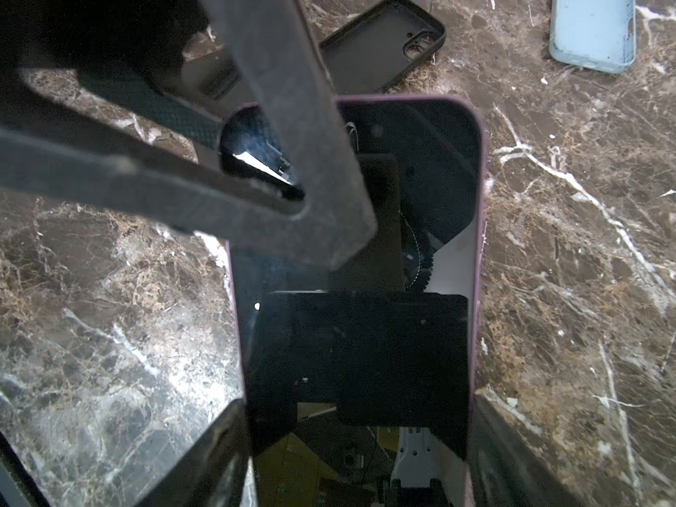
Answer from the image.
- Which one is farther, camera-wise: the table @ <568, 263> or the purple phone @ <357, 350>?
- The table
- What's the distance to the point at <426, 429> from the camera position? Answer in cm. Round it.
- 9 centimeters
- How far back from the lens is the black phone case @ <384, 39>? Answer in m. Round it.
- 0.26 meters
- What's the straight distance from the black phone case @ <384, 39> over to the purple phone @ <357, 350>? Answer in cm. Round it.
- 28 centimeters
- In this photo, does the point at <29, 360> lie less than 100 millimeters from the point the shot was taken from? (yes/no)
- No
